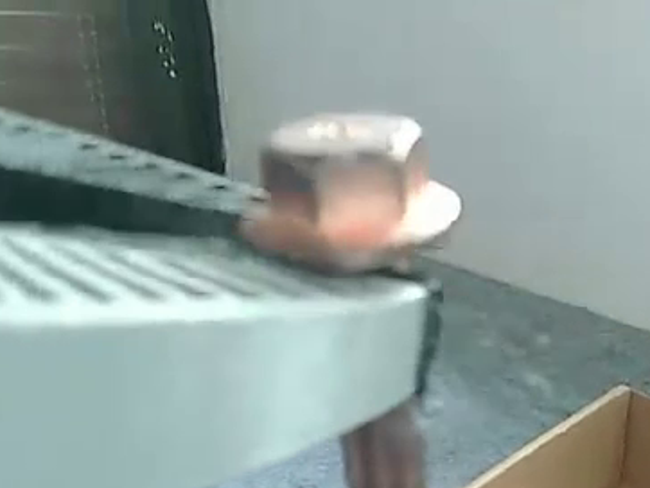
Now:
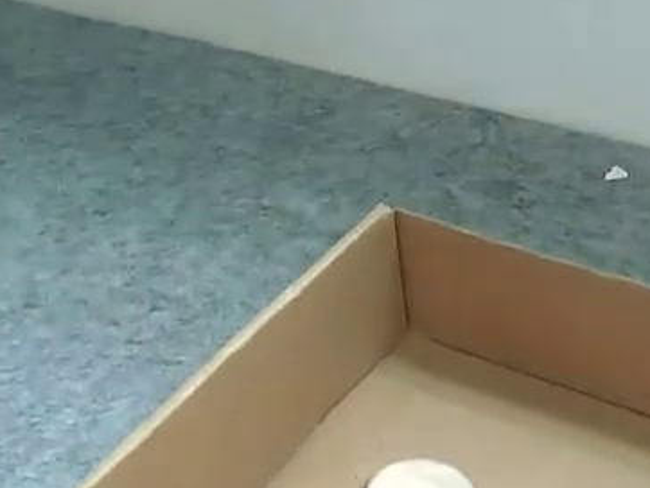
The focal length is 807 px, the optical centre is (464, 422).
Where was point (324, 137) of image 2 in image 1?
[552, 345]
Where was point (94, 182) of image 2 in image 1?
hidden
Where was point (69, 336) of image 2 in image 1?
hidden
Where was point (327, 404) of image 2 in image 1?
out of view
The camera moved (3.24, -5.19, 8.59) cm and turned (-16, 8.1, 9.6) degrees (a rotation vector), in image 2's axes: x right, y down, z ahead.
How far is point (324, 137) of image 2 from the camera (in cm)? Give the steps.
In image 1: (552, 345)
Lens distortion: small
With the camera's turn undone = (552, 345) rotated by (16, -8.1, -9.6) degrees = (405, 101)
Parallax in x = 405 − 324 = 81 px
Pixels from centre = 405 − 464 = -59 px
Depth = (focal length × move right − pixels from centre × move ahead) / parallax = (807 × 3.24 − (-59) × 8.59) / 81 = (2614.68 − (-506.81)) / 81 = 3121.49 / 81 = 38.5 cm
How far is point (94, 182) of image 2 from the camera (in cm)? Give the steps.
In image 1: hidden, so can't triangulate
Depth ≈ 36.3 cm
